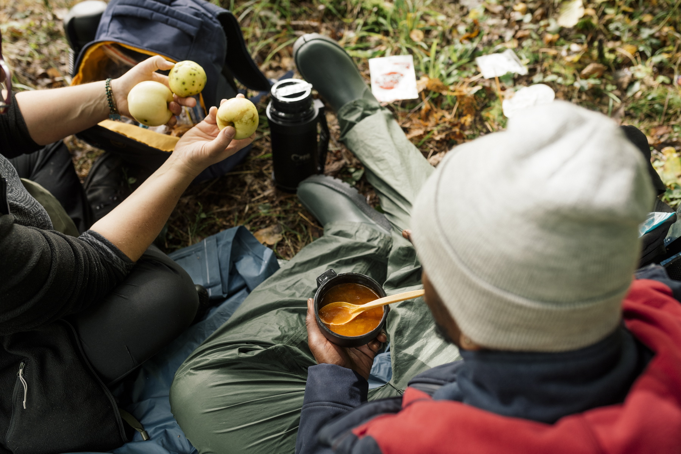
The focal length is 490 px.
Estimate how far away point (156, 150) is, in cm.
104.9
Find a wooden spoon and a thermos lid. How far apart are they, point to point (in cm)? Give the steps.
Wooden spoon: pixel (355, 310), depth: about 74.0 cm
Thermos lid: pixel (292, 96), depth: about 98.2 cm
Difference across the image: about 40.7 cm
Depth difference = 98.2 - 74.0 = 24.2 cm
Total distance = sqrt(difference across the image^2 + depth difference^2) = sqrt(40.7^2 + 24.2^2) = 47.4 cm
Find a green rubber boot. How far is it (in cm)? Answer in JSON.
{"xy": [338, 203], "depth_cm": 107.2}
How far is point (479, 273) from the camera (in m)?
0.442
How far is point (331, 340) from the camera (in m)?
0.711
